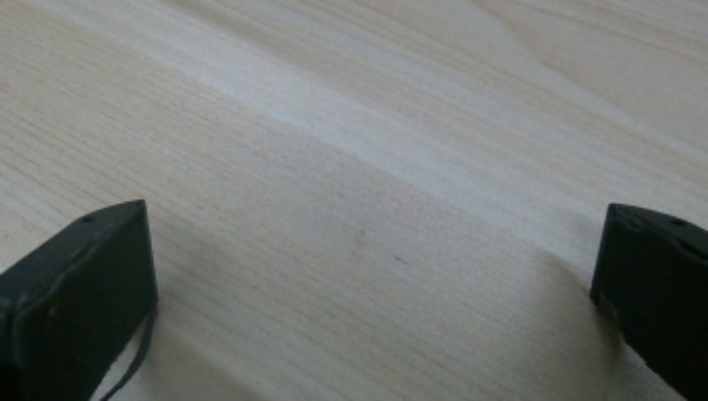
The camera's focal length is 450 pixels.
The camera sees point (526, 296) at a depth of 101 millimeters.
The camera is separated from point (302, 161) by 113 millimeters.
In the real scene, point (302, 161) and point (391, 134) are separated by 24 millimeters, point to point.
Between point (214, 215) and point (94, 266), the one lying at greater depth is point (214, 215).
